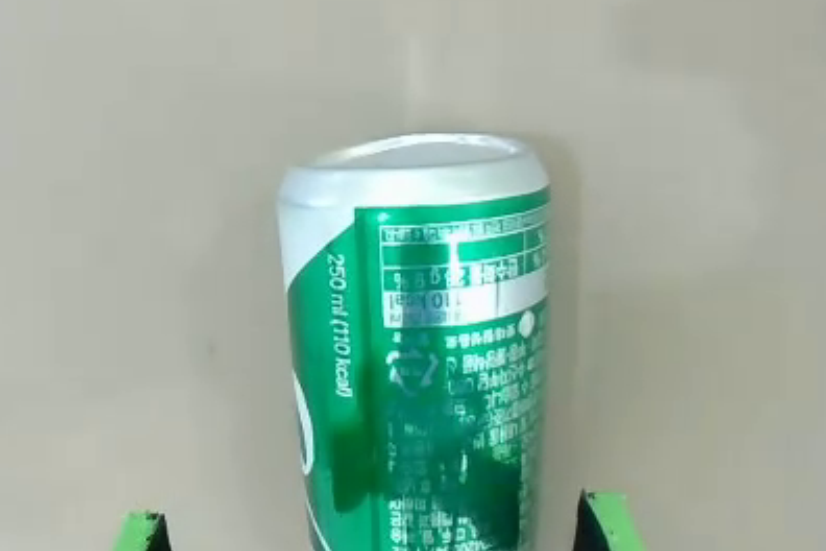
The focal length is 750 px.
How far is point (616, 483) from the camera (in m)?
0.170
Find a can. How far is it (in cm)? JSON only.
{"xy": [411, 234], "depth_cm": 12.6}
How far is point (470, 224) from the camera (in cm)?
12.6
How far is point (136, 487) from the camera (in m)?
0.241
